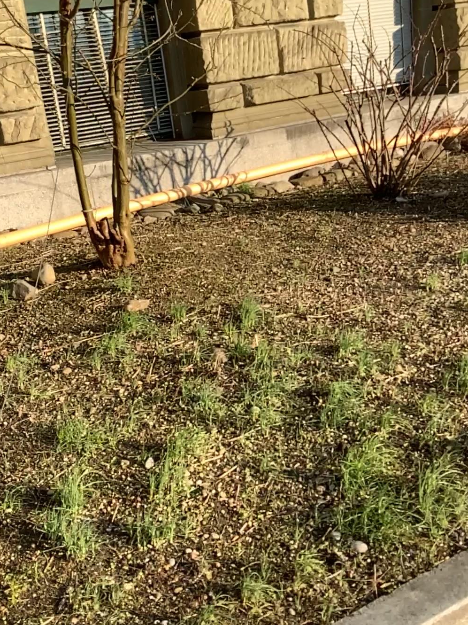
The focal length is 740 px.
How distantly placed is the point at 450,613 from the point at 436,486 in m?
0.50

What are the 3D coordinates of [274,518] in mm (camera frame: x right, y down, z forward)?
(130, 656, 2411)

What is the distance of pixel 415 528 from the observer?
227cm

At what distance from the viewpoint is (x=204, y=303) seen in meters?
4.11

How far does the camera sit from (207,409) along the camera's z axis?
303 centimetres

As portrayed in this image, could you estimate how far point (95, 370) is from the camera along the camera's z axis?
3.42 metres

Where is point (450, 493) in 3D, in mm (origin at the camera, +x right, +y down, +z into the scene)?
(686, 572, 2378)

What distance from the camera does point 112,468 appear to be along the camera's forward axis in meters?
2.69

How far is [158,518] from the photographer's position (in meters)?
2.43

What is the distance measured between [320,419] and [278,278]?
1668 mm

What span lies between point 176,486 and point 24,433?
74cm

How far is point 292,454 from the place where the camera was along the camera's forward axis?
107 inches

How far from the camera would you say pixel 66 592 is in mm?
2124

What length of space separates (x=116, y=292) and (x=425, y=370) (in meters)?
1.96

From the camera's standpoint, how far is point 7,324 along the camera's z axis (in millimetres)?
4132

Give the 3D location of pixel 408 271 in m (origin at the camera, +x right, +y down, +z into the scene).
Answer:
(1.04, -0.24, 4.42)
